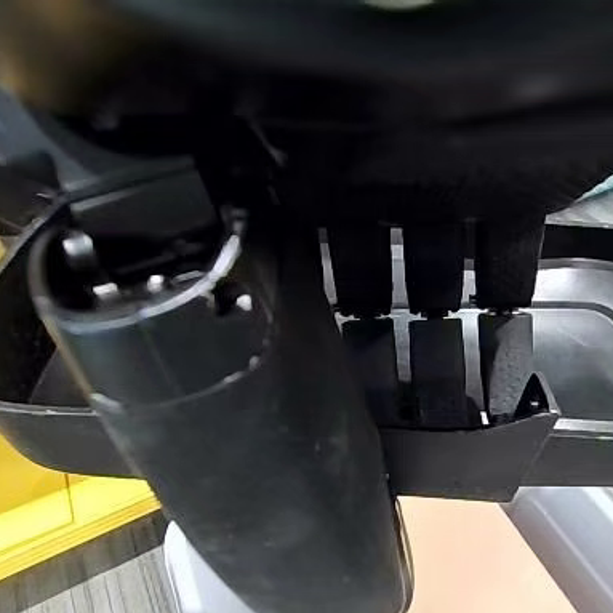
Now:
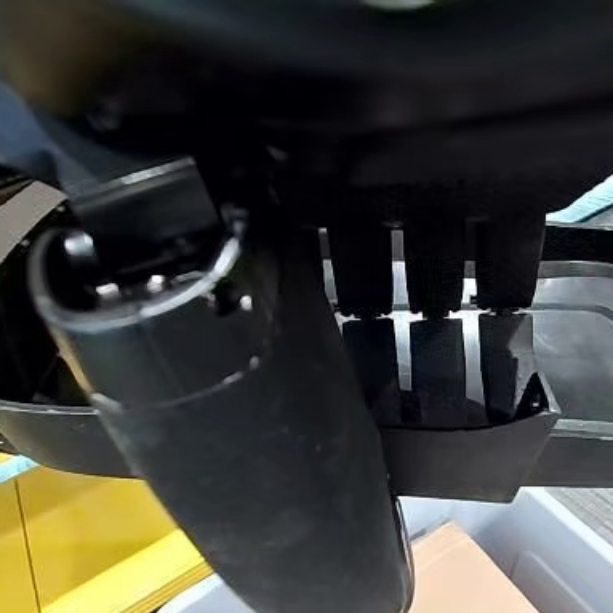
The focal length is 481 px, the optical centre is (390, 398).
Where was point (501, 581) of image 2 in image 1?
[500, 520]
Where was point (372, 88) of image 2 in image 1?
on the gripper
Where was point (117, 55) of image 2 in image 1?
on the gripper
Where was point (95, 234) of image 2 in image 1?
on the gripper
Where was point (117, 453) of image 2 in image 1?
on the gripper
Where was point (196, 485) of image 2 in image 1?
on the gripper
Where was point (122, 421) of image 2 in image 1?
on the gripper
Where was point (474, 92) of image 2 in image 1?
on the gripper
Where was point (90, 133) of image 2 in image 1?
on the gripper
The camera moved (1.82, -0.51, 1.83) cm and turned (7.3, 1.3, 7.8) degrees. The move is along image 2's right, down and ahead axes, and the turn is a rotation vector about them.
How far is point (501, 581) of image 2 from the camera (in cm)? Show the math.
Match in image 1: (500, 520)
Lens distortion: small
Without the rotation = (500, 520) rotated by (-7.3, -1.3, -7.8) degrees = (513, 571)
Parallax in x = 513 - 501 = 12 px
Pixels from centre = 513 - 390 = 123 px
Depth = (focal length · move right - pixels from centre · move ahead) / parallax = (481 · 1.82 - 123 · 1.83) / 12 = (875.42 - 225.09) / 12 = 650.33 / 12 = 54.2 cm
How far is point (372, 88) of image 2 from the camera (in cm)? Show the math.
Match in image 1: it moves with the camera, so can't triangulate
Estimated depth ≈ 4.5 cm
